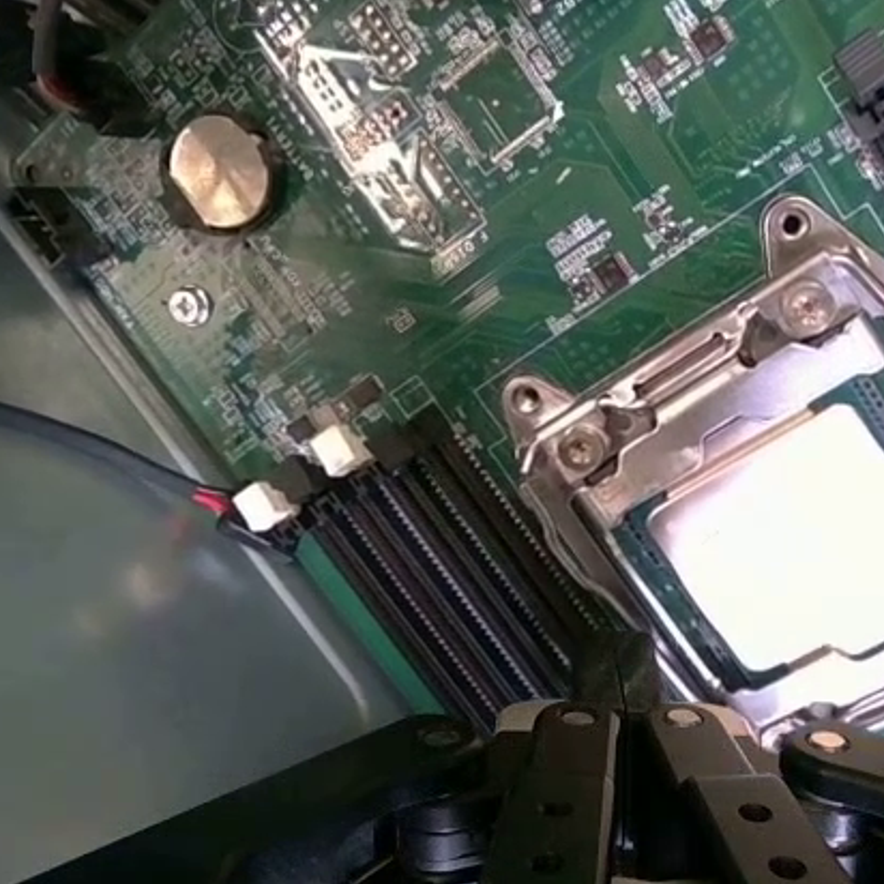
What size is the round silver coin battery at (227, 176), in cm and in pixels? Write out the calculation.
True size ≈ 2.1 cm
Opposite edges: (188, 122), (258, 218)
Size in the image = √((258 - 188)² + (218 - 122)²) = 119 px
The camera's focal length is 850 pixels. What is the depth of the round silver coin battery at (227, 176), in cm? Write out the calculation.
Distance = focal length · true size / size in the image = 850 · 2.1 / 119 = 15.0 cm
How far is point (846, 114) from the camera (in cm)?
13.5
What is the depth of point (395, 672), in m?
0.18
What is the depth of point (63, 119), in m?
0.16
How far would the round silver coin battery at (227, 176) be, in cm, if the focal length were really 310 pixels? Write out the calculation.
Distance = focal length · true size / size in the image = 310 · 2.1 / 119 = 5.5 cm
